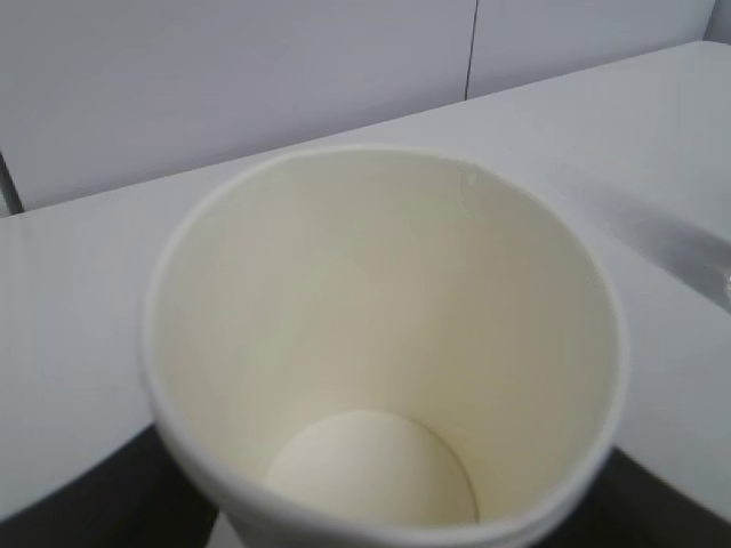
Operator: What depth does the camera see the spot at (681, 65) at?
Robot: Its depth is about 61.0 cm.
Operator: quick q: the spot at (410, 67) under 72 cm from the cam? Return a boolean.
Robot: true
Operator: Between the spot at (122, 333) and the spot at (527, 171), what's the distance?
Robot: About 29.1 cm.
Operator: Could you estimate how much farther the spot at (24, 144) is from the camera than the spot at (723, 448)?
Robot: That's about 11.8 cm.
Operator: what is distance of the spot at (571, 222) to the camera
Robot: It's about 36.0 cm away.
